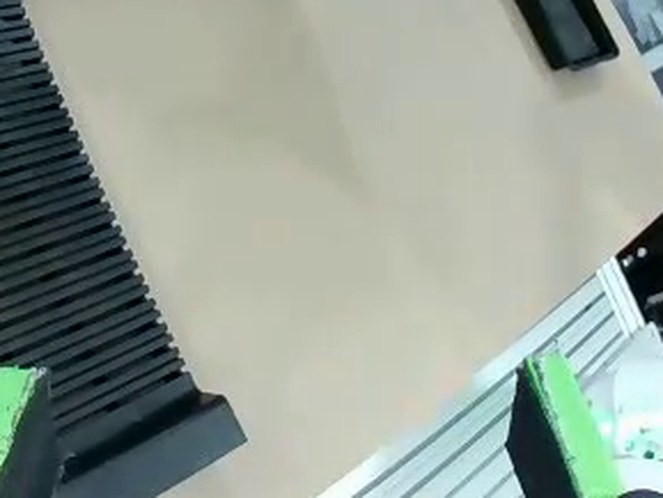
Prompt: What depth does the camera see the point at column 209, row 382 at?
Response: about 51.1 cm

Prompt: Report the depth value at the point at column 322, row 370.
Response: about 56.9 cm

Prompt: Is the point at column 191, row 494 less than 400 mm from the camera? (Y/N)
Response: N

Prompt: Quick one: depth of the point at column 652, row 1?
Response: about 212.9 cm

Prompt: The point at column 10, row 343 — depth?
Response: about 41.3 cm

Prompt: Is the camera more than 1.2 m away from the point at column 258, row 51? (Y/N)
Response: N

